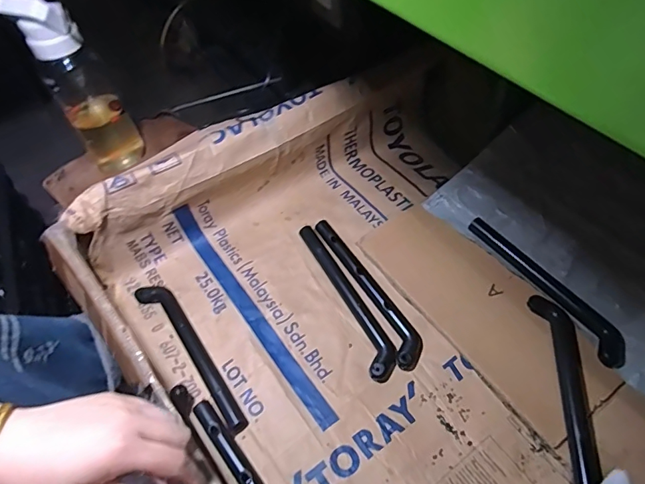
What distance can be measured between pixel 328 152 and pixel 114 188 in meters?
0.33

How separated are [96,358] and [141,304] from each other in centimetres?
9.1

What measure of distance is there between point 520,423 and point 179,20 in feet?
4.00

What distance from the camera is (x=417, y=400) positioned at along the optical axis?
54.9 centimetres

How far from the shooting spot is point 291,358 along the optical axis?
22.97 inches

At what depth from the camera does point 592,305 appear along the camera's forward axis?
578 millimetres

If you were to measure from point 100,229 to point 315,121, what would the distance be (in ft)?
1.10

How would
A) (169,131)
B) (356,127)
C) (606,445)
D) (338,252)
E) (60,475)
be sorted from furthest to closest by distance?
(169,131)
(356,127)
(338,252)
(606,445)
(60,475)

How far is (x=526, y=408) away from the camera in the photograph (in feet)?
1.71

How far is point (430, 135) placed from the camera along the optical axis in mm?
769

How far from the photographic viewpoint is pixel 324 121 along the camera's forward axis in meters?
0.67

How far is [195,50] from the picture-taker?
52.07 inches

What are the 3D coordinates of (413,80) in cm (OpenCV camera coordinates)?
(14.3, -25.5, 70.6)

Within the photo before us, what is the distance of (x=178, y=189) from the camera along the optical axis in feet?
2.02

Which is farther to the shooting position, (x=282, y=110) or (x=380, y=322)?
(x=282, y=110)

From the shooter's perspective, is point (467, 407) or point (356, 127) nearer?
point (467, 407)

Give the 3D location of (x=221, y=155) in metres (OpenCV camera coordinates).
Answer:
(-0.141, -0.120, 0.626)

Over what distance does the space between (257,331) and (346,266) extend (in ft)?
0.50

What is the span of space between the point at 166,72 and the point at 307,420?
1.21 m

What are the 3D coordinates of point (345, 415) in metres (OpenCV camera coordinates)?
(0.028, 0.208, 0.539)

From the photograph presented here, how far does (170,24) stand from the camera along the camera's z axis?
1201mm

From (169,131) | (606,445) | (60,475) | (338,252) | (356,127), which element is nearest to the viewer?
(60,475)

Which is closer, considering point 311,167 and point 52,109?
point 311,167
